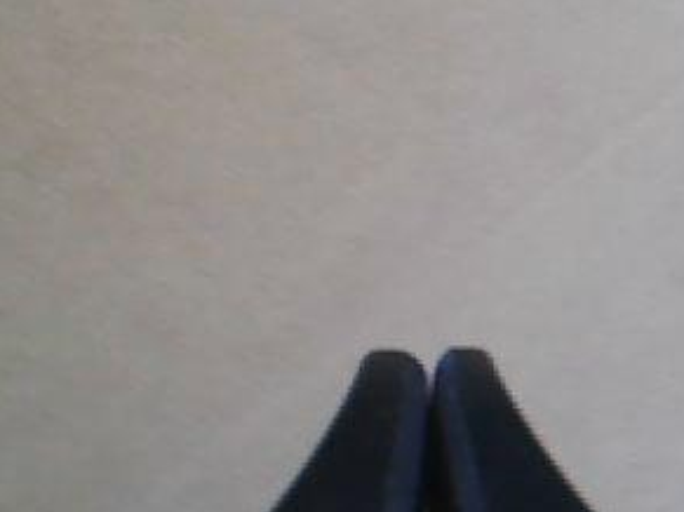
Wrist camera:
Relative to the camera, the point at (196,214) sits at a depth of 284 millimeters.
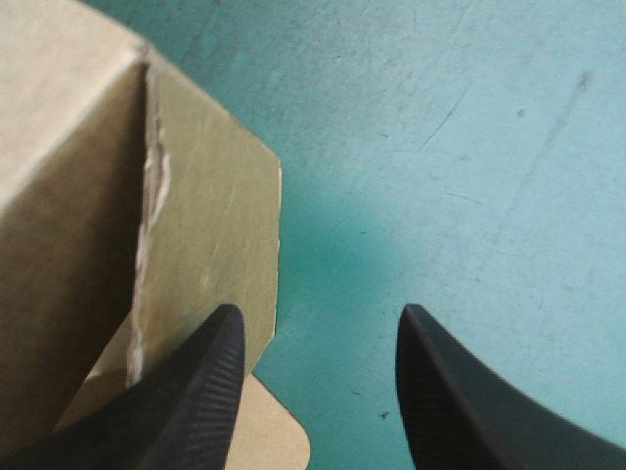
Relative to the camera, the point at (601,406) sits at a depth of 262 millimeters.
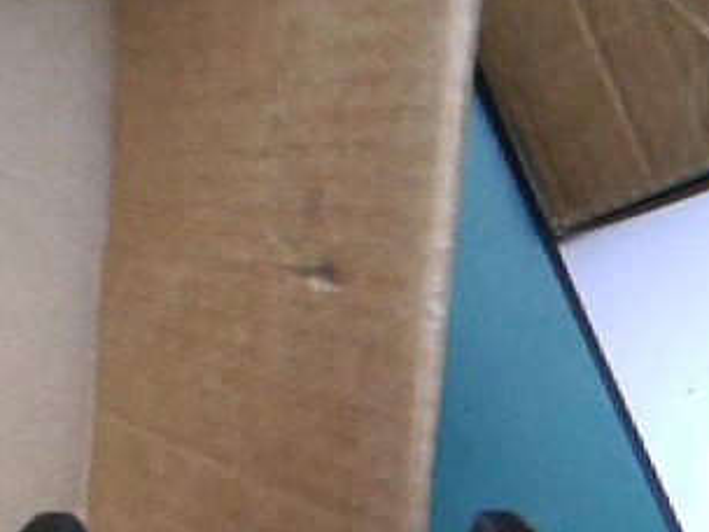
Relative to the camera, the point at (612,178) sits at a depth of 205 millimeters.
